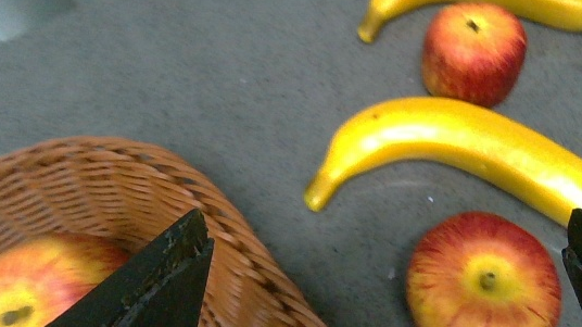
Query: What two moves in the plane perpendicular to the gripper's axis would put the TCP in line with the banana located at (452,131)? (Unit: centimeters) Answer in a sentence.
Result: In the gripper's own frame, pointing the fingers straight at the banana located at (452,131) calls for a shift of 5.9 cm right and 6.5 cm down.
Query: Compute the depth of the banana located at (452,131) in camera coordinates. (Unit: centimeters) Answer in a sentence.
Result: The z-distance from the camera to the banana located at (452,131) is 26.1 cm.
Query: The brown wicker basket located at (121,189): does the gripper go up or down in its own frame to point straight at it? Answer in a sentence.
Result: In the gripper frame, pointing straight at the brown wicker basket located at (121,189) requires the gripper to move down.
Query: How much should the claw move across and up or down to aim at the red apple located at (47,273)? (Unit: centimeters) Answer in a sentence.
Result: Before approaching the red apple located at (47,273), the arm must first move 13.8 cm left and 8.2 cm down.
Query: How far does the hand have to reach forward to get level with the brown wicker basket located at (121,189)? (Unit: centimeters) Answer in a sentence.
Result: In the pointing direction, the distance still to close between the jaws and the brown wicker basket located at (121,189) is 11.7 cm.
